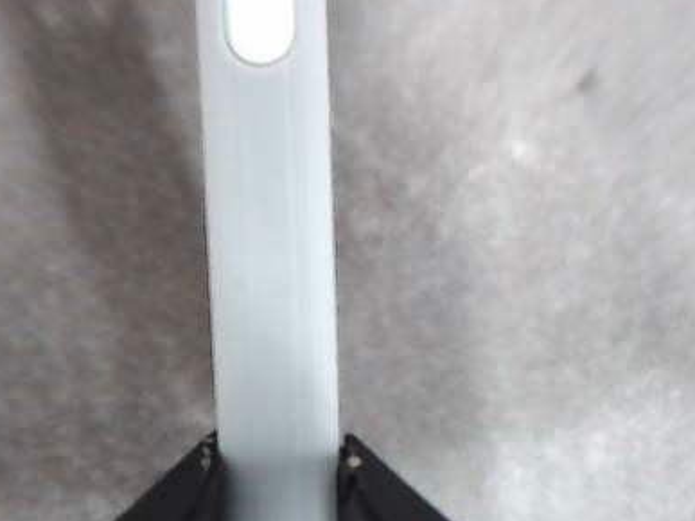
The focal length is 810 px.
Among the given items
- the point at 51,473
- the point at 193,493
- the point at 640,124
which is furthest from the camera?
the point at 640,124

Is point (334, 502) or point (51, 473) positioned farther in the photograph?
point (51, 473)

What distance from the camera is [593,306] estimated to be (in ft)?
0.55

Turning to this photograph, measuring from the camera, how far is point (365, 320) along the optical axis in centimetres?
15.8

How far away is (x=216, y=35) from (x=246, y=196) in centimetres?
2.2

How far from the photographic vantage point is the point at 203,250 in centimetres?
15.3

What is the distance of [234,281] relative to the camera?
113 mm

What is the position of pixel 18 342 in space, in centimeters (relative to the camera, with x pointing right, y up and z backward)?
(-6.1, -1.5, -14.7)

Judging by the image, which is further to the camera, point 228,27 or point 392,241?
point 392,241

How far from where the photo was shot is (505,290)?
16.3 centimetres

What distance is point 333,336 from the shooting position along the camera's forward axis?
0.383ft

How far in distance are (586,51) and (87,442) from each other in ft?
0.40

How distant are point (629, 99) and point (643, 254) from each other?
31 mm

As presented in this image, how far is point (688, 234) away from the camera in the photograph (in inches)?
6.69

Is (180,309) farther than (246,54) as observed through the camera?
Yes

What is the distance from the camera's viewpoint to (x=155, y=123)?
153mm

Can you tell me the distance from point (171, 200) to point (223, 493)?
0.06 m

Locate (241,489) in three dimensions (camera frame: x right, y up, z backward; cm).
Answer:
(-1.5, -3.3, -11.5)

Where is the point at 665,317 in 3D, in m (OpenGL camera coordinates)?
(0.063, -0.011, -0.168)

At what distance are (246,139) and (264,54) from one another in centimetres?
1.1

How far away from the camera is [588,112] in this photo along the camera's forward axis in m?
0.17

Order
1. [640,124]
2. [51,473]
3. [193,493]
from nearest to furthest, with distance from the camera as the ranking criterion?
[193,493], [51,473], [640,124]

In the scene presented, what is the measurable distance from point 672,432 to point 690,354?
1.6cm
